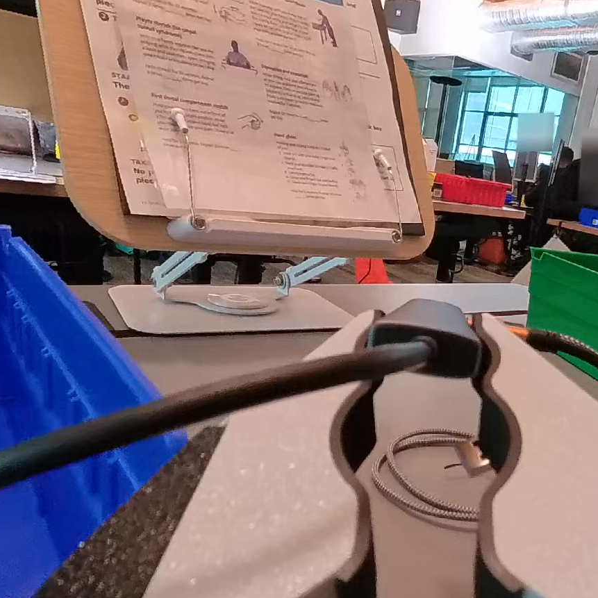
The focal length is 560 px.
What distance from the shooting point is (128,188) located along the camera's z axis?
449 millimetres

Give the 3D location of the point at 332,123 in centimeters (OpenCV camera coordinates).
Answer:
(4.0, -15.9, 56.1)

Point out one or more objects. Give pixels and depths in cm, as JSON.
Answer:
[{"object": "dark adapter", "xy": [430, 330], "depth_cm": 10.7}]

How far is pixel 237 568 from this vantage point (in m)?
0.071

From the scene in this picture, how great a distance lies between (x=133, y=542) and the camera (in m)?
0.078

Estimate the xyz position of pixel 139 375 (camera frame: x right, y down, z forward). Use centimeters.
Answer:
(-4.1, 2.3, 16.9)

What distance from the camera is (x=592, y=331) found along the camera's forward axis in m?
0.499

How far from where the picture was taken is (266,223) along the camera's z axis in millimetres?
477

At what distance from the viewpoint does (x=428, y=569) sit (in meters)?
0.234

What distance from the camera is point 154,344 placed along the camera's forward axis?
50.1cm

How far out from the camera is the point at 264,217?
490 millimetres
